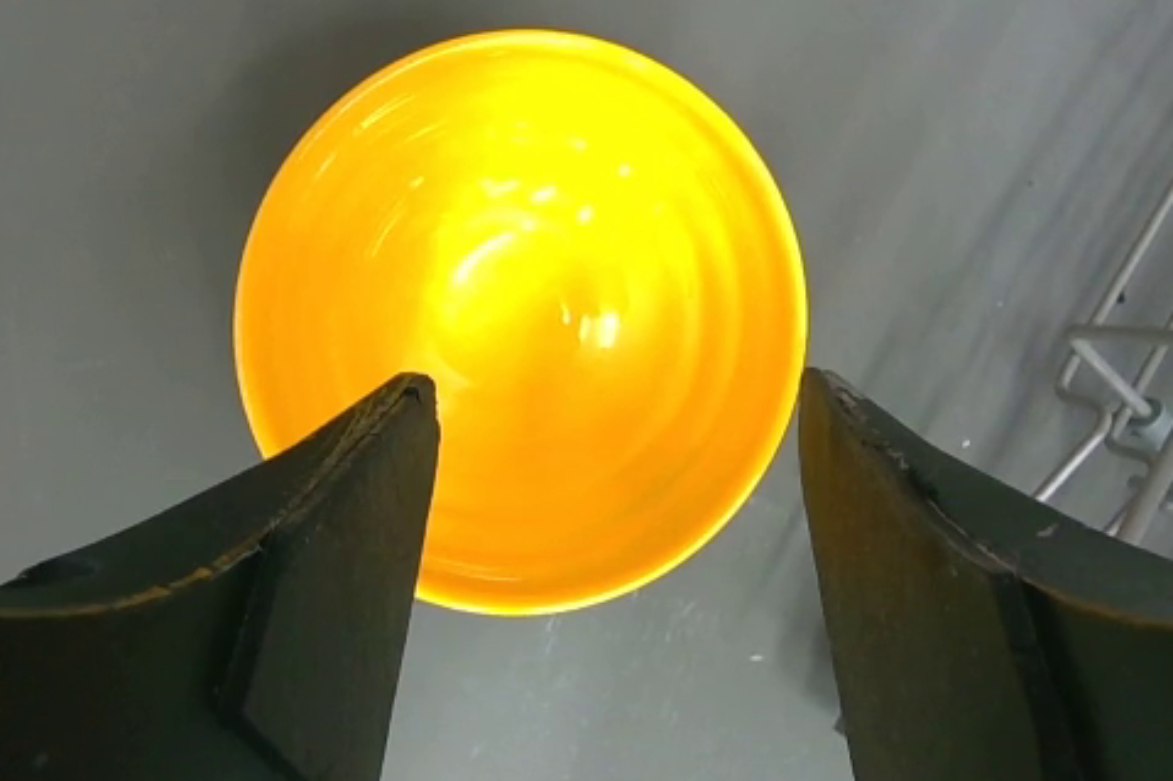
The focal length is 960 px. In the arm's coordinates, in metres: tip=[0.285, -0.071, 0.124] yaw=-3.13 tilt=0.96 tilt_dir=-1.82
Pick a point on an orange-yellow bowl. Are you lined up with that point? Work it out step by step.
Orange-yellow bowl: pixel (522, 307)
Spot straight below the gripper: (489, 365)
Error right in the picture ≈ 0.008 m
Error up in the picture ≈ 0.015 m
Picture right, in the arm's axes = (cos(yaw), sin(yaw)) = (cos(-3.13), sin(-3.13)) = (-1.000, -0.012)
Picture up, in the arm's axes = (-sin(yaw), cos(yaw)) = (0.012, -1.000)
Move = error right * picture right + error up * picture up = 0.008 * (-1.000, -0.012) + 0.015 * (0.012, -1.000) = (-0.008, -0.015) m
New position = tip + move = (0.285, -0.071) + (-0.008, -0.015) = (0.277, -0.086) m
Distance to move = sqrt((-0.008)^2 + (-0.015)^2) = 0.017 m
Lined up (within 0.02 m)? 0.017 < 0.02, so yes
